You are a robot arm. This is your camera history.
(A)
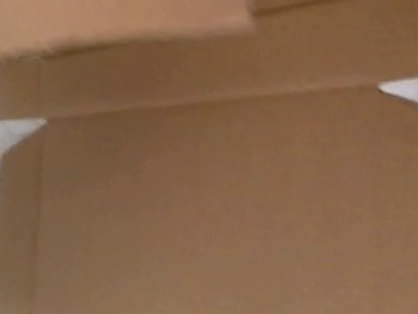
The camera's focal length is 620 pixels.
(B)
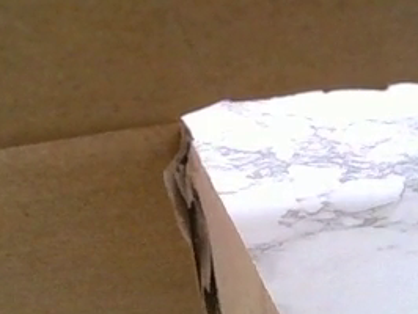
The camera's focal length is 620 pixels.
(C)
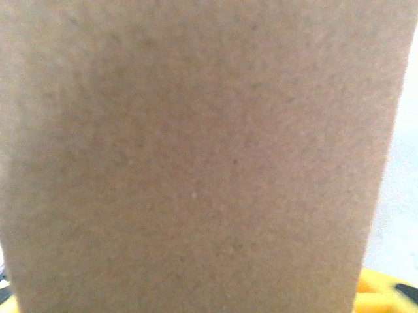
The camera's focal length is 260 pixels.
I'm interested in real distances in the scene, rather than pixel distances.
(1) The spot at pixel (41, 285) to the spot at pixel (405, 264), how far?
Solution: About 4.9 inches
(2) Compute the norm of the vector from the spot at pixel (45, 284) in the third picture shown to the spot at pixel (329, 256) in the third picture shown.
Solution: About 1.8 inches
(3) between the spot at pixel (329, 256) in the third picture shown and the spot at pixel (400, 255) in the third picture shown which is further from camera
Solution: The spot at pixel (400, 255) in the third picture shown
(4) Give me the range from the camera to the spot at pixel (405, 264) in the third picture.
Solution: About 4.0 inches
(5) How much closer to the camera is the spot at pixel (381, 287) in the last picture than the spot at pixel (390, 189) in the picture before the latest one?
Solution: 10.0 inches
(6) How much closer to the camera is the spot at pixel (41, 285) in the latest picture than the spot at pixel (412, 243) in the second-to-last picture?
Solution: 9.7 inches
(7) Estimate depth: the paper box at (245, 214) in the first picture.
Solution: About 12.9 inches
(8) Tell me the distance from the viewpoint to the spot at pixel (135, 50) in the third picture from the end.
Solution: About 15.4 inches
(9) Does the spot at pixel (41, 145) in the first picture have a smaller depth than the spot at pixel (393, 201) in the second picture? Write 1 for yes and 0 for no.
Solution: 0
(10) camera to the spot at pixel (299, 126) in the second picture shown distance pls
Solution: About 14.7 inches
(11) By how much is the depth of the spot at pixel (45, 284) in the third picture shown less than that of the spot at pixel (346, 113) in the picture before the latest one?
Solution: 13.1 inches
